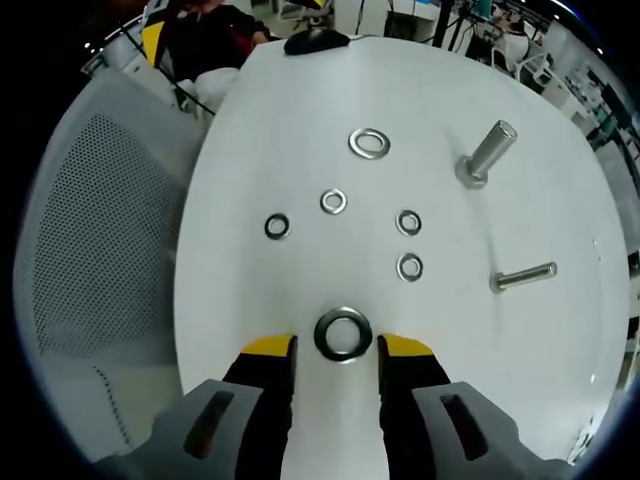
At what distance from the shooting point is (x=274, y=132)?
170 millimetres

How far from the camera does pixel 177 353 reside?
0.387 ft

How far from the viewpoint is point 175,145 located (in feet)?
0.518

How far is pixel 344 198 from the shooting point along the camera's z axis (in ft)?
0.483

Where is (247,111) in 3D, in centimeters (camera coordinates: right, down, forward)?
(-8.5, -14.3, 18.3)

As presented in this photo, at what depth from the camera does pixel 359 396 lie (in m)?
0.110

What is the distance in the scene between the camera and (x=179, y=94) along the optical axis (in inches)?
23.13

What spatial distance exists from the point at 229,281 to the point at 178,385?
4.46 inches

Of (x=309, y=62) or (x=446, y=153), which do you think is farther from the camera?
(x=309, y=62)

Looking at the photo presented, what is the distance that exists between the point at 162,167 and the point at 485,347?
318 mm

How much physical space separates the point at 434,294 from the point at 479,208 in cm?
8.7

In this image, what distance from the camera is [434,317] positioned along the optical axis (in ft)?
0.401

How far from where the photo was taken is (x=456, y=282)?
0.420 feet

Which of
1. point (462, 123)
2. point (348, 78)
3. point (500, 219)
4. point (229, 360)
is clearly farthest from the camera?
point (348, 78)

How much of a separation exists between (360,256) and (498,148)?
0.428 ft

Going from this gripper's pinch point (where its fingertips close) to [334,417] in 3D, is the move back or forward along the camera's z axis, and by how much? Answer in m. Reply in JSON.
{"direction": "back", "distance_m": 0.020}

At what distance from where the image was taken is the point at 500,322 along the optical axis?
11.6cm

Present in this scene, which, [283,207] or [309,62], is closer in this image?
[283,207]

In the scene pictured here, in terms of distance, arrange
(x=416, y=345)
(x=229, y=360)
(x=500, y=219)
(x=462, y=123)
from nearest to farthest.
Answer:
(x=416, y=345) < (x=229, y=360) < (x=500, y=219) < (x=462, y=123)

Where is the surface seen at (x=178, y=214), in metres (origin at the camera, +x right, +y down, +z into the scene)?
(-0.137, -0.028, 0.160)

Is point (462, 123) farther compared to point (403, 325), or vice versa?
point (462, 123)

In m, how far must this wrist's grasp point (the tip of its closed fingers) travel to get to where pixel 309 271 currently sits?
0.048

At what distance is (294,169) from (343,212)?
0.053 metres

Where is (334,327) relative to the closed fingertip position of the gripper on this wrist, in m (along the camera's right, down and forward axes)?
(0.000, -0.011, -0.002)

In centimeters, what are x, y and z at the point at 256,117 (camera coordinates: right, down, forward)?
(-7.2, -12.9, 17.9)

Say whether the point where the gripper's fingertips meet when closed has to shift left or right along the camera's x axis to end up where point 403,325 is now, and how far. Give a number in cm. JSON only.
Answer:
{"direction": "right", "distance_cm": 4.4}

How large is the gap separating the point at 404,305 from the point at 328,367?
2.44 inches
